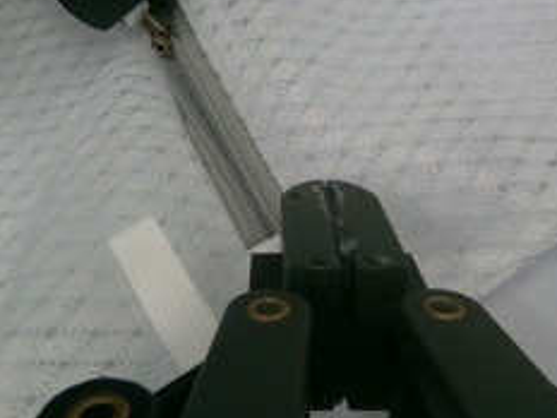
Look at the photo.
Which one is deeper in the image, the spot at pixel column 190, row 85 or the zipper seen at column 222, row 164? Answer: The spot at pixel column 190, row 85.
Pick the nearer of the spot at pixel column 394, row 39 and the spot at pixel column 207, row 190. Answer: The spot at pixel column 207, row 190.
For the spot at pixel column 510, row 183 and the spot at pixel column 104, row 73, which is farther from the camera? Answer: The spot at pixel column 104, row 73.
The spot at pixel column 490, row 200 vs the spot at pixel column 423, row 37: is the first one farther from the camera? True or false? Answer: False.
